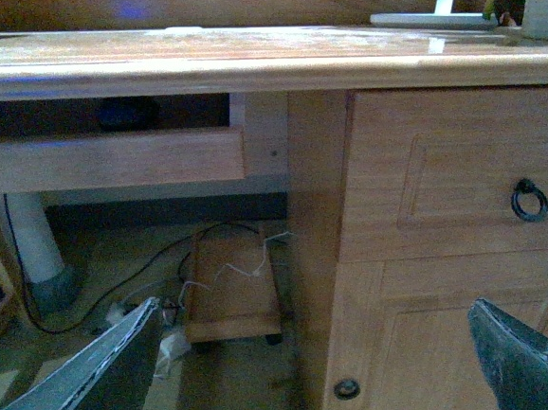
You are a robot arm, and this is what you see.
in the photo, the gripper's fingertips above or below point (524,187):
below
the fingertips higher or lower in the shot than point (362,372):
higher
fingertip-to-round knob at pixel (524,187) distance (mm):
384
